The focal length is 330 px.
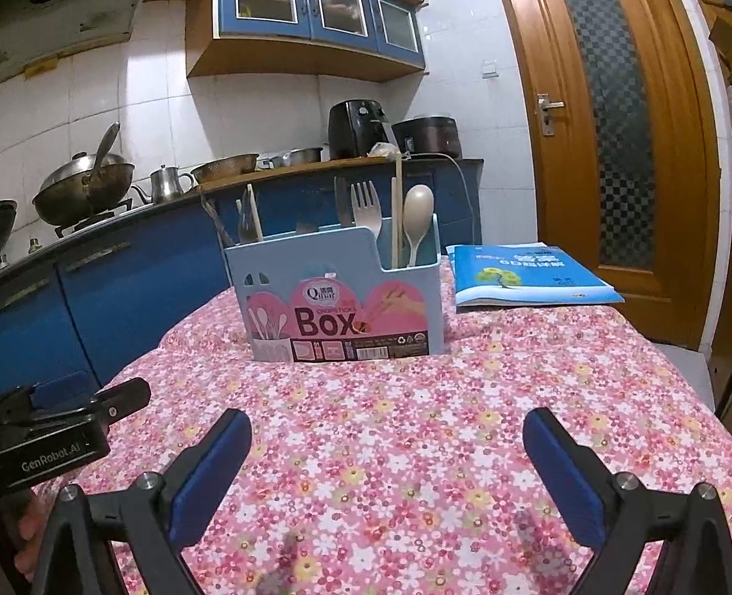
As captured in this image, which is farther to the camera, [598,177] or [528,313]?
[598,177]

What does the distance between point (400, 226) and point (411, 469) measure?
210 millimetres

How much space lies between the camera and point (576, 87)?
923 mm

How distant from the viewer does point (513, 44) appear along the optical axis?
1077 millimetres

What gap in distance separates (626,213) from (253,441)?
1444 millimetres

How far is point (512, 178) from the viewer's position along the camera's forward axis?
1.371 meters

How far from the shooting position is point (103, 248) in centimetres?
50.3

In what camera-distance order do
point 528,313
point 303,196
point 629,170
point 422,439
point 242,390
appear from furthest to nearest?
point 629,170
point 303,196
point 528,313
point 242,390
point 422,439

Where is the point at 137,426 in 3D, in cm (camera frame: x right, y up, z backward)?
(-20.1, -10.7, -22.3)

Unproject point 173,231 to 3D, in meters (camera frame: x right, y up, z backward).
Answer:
(-0.408, 0.144, -0.611)

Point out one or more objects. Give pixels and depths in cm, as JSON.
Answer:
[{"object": "light blue utensil box", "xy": [339, 298], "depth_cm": 26.5}, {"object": "wooden door", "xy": [612, 129], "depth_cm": 91.3}, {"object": "flowered tablecloth", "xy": [439, 428], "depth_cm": 18.6}, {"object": "blue book", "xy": [520, 276], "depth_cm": 39.0}, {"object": "pale spoon", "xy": [418, 211], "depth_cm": 28.8}]

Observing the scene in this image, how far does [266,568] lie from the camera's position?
0.110 m

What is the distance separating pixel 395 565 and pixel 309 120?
157.5 centimetres

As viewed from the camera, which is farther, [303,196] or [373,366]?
[303,196]

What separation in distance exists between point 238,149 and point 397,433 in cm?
128.5

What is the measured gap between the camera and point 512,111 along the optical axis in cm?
123.7

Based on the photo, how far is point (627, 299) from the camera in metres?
1.085

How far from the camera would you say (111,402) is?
13.5 cm
